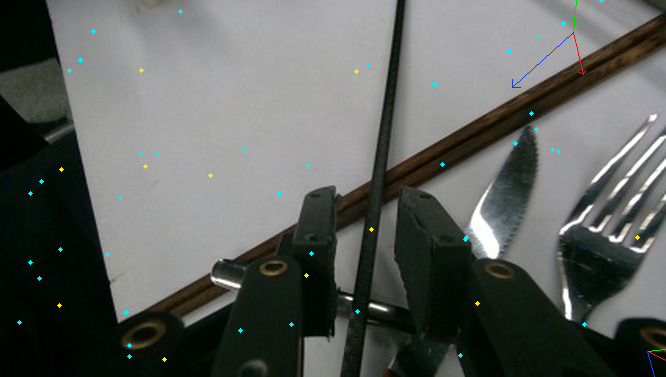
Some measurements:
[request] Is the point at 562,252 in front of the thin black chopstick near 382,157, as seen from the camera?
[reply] Yes
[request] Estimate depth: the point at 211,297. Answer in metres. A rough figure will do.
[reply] 0.13
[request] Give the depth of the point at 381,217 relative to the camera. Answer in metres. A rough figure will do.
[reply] 0.13
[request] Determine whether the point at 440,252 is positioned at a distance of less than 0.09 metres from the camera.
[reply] Yes
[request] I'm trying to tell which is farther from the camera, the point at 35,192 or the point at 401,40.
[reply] point at 35,192
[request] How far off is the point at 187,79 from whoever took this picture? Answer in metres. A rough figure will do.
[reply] 0.19
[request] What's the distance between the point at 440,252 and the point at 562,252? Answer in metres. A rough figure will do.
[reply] 0.08
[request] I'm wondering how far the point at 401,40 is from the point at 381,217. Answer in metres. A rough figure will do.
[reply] 0.10
